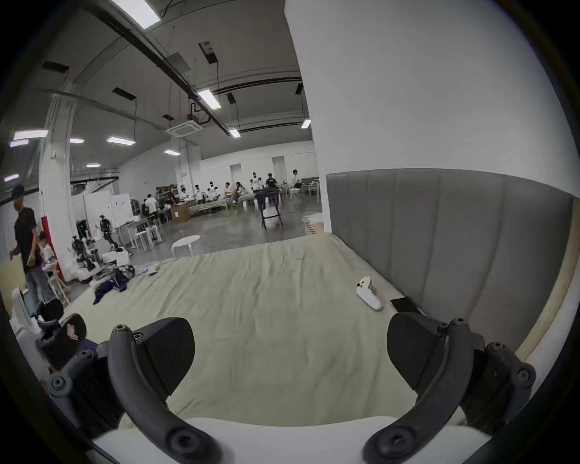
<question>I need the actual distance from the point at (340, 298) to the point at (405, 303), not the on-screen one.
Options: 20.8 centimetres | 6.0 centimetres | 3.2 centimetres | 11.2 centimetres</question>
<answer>20.8 centimetres</answer>
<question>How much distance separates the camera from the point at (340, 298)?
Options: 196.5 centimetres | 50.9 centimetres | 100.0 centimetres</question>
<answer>50.9 centimetres</answer>
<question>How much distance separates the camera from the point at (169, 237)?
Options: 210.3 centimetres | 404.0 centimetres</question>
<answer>404.0 centimetres</answer>
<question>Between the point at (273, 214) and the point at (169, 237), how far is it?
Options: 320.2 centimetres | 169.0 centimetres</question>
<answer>320.2 centimetres</answer>
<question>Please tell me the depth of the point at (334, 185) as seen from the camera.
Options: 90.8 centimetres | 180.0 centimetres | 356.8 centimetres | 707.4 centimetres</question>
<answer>90.8 centimetres</answer>
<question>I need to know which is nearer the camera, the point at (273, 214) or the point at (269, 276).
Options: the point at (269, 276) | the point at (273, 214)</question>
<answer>the point at (269, 276)</answer>
